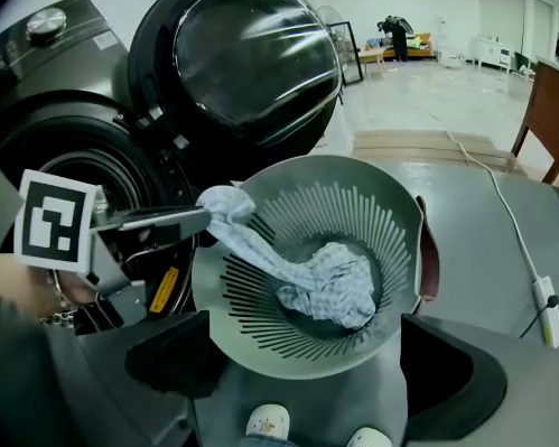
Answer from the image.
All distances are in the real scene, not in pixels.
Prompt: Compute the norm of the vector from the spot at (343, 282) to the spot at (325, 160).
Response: 26.4 centimeters.

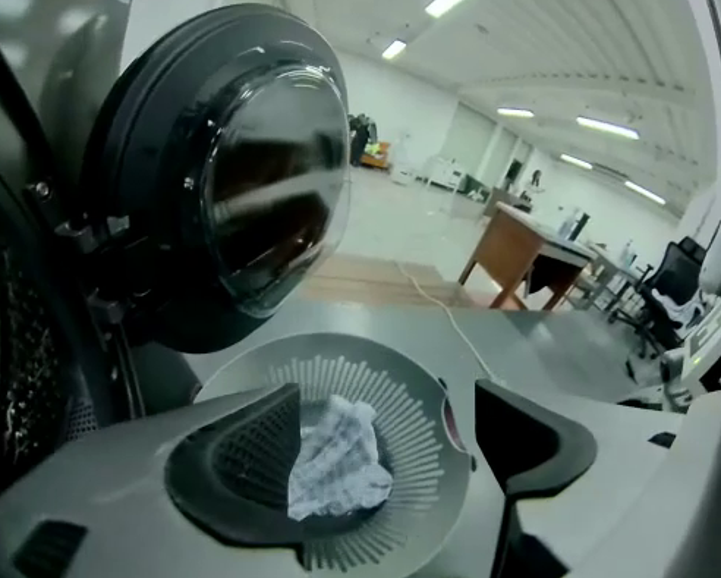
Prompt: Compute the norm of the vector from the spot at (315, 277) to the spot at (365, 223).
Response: 138.1 centimeters.

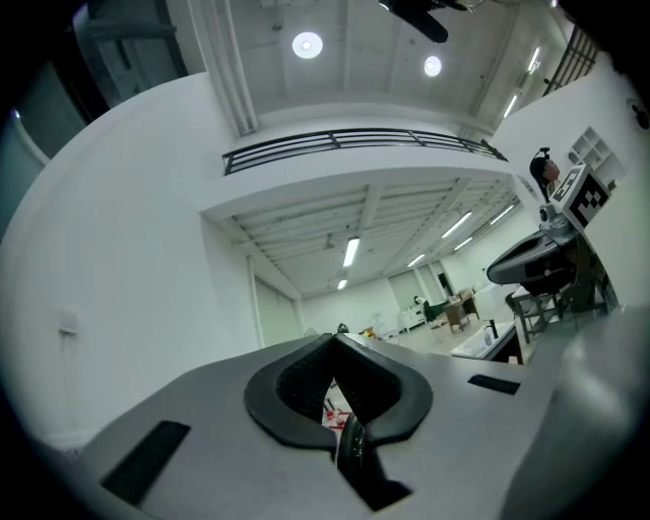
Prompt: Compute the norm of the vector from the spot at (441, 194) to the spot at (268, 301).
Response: 420.6 centimeters.

